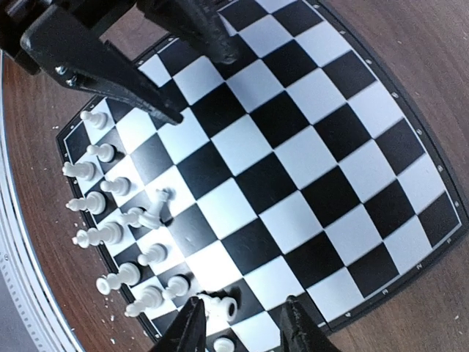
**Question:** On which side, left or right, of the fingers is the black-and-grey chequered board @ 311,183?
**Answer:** My answer: right.

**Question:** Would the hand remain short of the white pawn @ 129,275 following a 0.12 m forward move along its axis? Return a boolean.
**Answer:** false

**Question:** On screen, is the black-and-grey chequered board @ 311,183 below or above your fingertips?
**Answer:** The black-and-grey chequered board @ 311,183 appears above the fingertips in the image.

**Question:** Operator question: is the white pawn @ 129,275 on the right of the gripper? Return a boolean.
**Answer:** false

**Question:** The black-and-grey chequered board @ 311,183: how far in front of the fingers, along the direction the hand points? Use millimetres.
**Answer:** 81 mm from the fingertips.

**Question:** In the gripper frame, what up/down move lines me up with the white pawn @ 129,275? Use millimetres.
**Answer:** Go 56 mm down.

